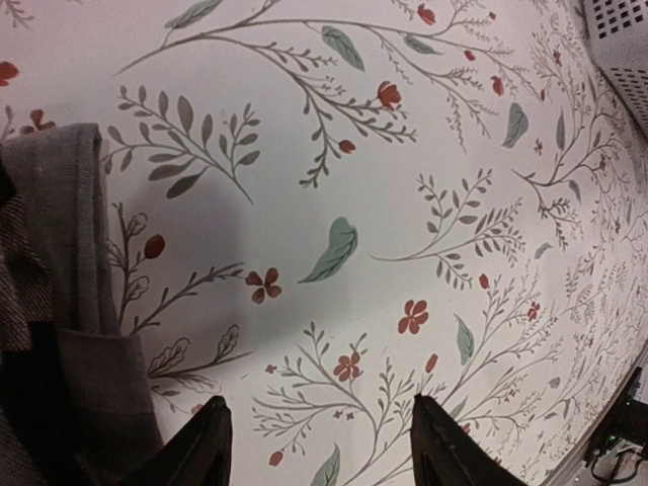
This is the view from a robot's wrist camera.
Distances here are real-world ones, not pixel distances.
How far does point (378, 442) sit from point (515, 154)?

6.6 inches

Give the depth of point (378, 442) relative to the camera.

5.7 inches

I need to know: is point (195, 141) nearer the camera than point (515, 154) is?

yep

